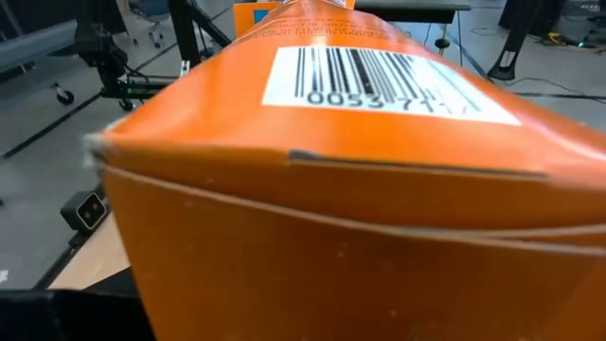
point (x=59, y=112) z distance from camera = 2.52 m
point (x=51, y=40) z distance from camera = 1.95 m
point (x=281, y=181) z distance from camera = 0.04 m
